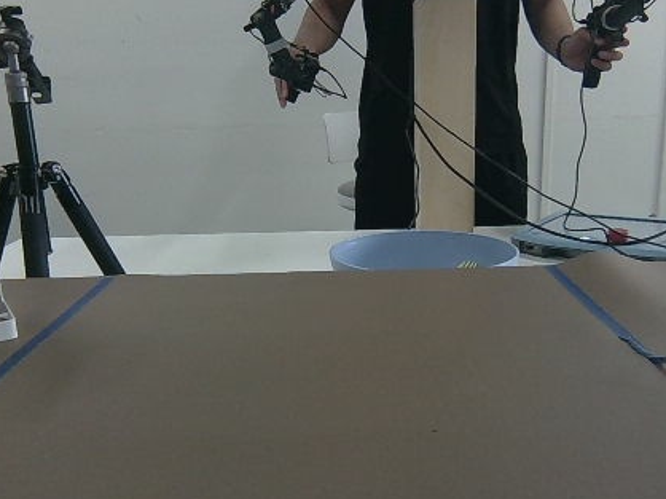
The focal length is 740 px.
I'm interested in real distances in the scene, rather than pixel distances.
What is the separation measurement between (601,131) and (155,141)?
1.512 metres

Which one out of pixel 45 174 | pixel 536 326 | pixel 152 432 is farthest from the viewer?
pixel 45 174

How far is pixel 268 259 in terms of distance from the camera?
117.0cm

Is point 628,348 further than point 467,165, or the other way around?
point 467,165

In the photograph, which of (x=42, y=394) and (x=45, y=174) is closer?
(x=42, y=394)

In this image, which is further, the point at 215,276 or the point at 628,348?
the point at 215,276

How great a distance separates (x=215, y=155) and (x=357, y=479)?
7.439 ft

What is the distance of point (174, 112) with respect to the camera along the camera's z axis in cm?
248.3

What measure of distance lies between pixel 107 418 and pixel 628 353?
0.315 m

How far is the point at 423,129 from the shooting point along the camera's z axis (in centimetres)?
122.9

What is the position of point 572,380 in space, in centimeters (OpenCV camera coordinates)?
(14.0, 7.6, 42.5)

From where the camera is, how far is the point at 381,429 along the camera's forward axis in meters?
0.372

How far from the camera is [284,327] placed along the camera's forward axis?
0.531m

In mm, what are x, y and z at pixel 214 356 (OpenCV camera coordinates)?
(-77, 70, 483)

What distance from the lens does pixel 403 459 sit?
1.124ft

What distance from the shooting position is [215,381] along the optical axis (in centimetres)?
44.2

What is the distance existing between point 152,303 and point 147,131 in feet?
6.562

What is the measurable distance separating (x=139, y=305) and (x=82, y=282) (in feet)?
0.323

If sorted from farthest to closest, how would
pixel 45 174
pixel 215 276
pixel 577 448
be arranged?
pixel 45 174
pixel 215 276
pixel 577 448

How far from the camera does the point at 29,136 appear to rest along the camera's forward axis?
2.674 ft

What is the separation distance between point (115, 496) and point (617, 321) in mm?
364

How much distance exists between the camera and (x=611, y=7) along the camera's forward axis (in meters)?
1.267

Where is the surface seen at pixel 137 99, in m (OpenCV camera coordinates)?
(-0.635, -0.487, 2.471)
